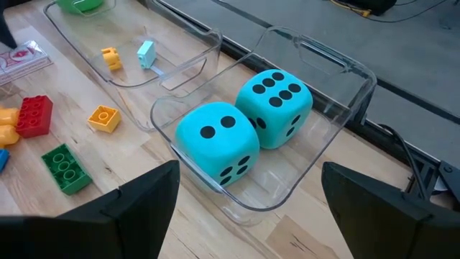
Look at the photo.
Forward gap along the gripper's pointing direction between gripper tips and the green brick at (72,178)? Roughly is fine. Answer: For the fingertips to be even with the green brick at (72,178), the arm must advance 15 cm.
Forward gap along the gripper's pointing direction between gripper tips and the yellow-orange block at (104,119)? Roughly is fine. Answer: For the fingertips to be even with the yellow-orange block at (104,119), the arm must advance 23 cm.
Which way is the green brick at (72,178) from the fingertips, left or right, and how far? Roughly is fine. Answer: Seen from the wrist camera, the green brick at (72,178) is offset from the fingertips by 21 cm to the left.
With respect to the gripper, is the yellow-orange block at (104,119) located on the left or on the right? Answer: With respect to the fingers, the yellow-orange block at (104,119) is located on the left.
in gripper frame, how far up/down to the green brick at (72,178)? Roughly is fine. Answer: The TCP, moving up or down in the gripper's frame to center on the green brick at (72,178), needs to go 10 cm down.
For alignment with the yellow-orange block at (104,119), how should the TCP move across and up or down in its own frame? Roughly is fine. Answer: To line the gripper up with the yellow-orange block at (104,119) in its own frame, it should move 20 cm to the left and 5 cm down.
